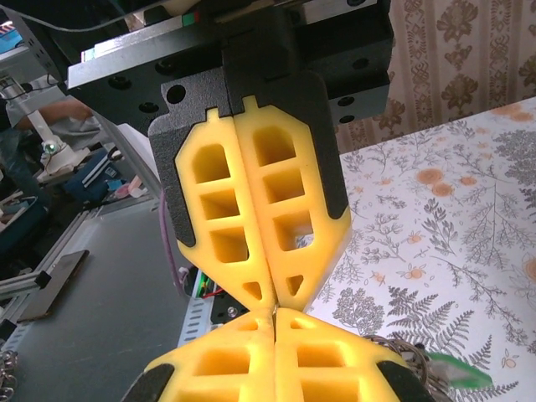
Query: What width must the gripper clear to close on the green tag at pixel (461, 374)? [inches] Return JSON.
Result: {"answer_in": 1.0}
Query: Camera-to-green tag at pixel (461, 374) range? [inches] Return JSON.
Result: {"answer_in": 11.9}
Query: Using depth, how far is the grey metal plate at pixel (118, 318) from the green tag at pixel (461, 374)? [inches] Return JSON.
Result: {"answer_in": 19.0}
